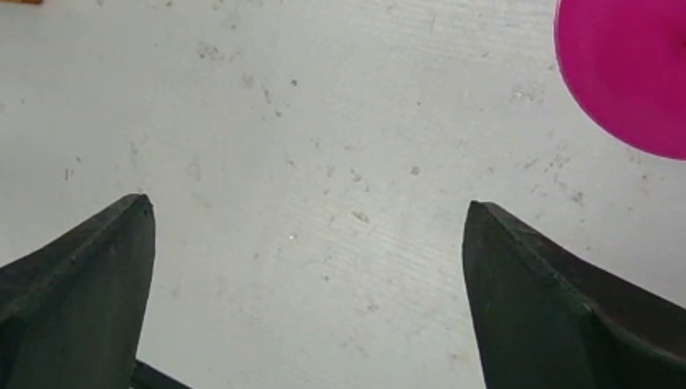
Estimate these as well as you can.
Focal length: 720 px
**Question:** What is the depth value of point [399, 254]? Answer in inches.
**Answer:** I'd estimate 17.0 inches.

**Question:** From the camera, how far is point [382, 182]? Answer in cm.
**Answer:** It's 43.1 centimeters away.

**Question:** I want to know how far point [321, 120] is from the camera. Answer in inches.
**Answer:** Approximately 17.4 inches.

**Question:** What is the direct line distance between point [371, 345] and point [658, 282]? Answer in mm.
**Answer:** Around 167 millimeters.

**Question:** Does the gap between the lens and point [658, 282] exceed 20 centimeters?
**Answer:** Yes.

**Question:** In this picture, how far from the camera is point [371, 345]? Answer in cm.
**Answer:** 44.7 centimeters, roughly.

